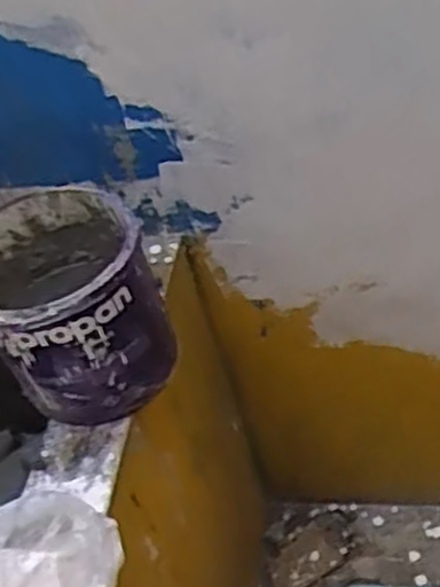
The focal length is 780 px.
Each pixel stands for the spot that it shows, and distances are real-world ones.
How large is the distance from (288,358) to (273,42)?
1.654 feet

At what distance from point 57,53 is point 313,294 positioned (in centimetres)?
44.1

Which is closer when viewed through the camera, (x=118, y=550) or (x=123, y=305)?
(x=118, y=550)

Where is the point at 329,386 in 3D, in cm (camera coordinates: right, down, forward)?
(17.2, 14.7, 120.5)

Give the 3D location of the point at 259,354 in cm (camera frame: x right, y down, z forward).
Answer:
(6.1, 9.4, 117.9)

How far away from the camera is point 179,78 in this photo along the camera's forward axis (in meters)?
0.871

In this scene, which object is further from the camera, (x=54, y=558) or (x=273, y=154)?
(x=273, y=154)

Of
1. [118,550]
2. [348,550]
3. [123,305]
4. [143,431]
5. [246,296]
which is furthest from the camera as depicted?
[348,550]

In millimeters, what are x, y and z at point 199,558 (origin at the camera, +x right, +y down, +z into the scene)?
(-25, 355, 1040)

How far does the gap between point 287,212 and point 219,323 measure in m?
0.243

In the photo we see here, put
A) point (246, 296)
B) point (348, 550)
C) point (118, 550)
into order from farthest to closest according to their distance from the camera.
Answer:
point (348, 550)
point (246, 296)
point (118, 550)

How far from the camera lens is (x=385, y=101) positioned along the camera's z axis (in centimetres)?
85.9

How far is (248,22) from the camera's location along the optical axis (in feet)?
2.637

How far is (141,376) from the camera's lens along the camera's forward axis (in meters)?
0.839

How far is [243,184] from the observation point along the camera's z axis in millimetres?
959

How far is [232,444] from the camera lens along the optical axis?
4.199 ft

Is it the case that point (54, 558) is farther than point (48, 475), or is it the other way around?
point (48, 475)

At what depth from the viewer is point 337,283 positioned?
106.0 cm

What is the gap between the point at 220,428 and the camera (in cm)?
122.3

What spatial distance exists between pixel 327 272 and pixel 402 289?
0.354 ft

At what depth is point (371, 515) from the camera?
4.824 feet

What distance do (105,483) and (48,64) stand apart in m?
0.450

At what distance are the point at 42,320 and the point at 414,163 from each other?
0.460 meters
